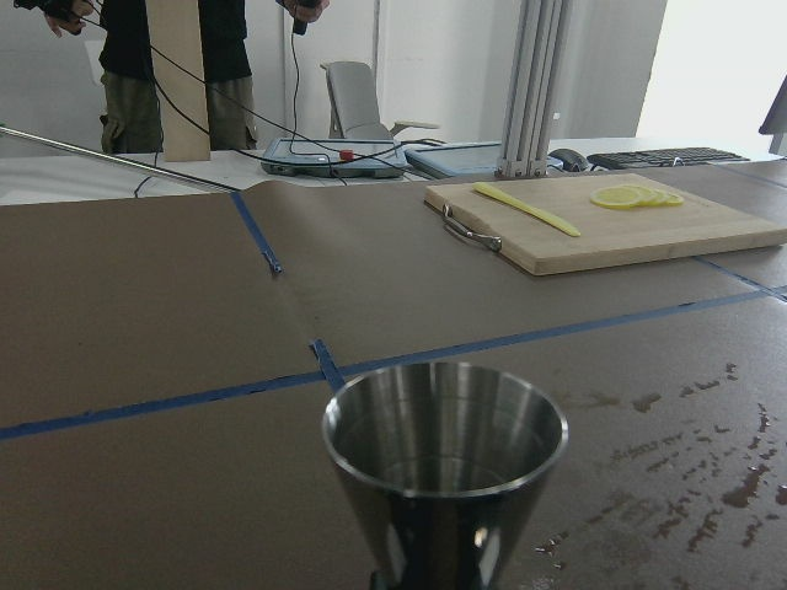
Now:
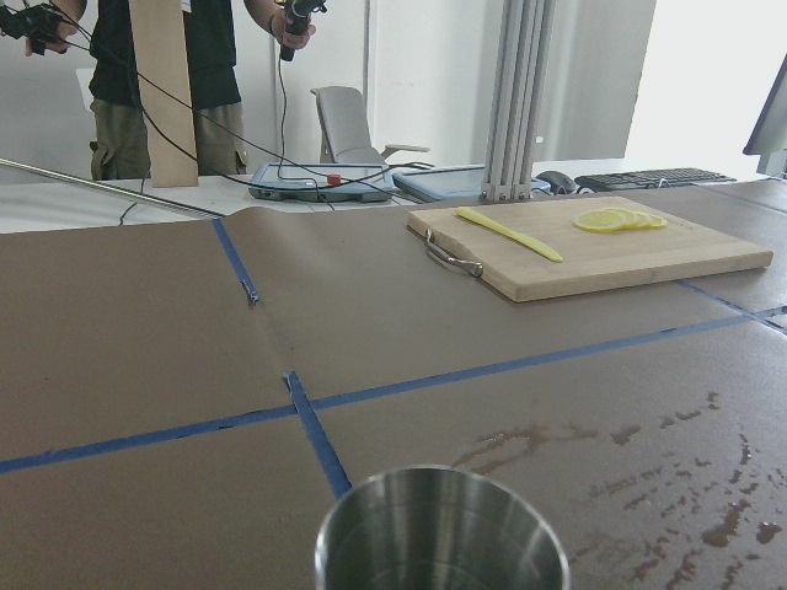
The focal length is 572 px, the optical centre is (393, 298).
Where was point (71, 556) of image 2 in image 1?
[117, 507]
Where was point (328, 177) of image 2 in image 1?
[341, 153]
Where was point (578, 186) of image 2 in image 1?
[591, 164]
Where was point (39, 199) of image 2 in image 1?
[54, 172]
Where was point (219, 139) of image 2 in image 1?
[230, 114]
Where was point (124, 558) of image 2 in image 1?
[168, 510]
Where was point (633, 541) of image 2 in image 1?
[656, 501]
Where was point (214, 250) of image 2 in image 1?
[234, 222]
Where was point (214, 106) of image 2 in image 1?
[225, 80]
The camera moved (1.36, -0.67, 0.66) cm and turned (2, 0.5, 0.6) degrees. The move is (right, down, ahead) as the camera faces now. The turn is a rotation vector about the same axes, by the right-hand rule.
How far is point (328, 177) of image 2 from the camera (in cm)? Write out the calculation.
In image 1: (341, 153)
Lens distortion: small
With the camera's turn undone = (341, 153) rotated by (-2, -0.5, -0.6) degrees = (335, 175)
Disparity in x = 335 - 328 = 7 px, too small to triangulate
Estimated depth ≈ 114.2 cm
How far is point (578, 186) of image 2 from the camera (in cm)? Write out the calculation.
In image 1: (591, 164)
Lens distortion: small
With the camera's turn undone = (591, 164) rotated by (-2, -0.5, -0.6) degrees = (583, 183)
Disparity in x = 583 - 578 = 5 px, too small to triangulate
Estimated depth ≈ 140.1 cm
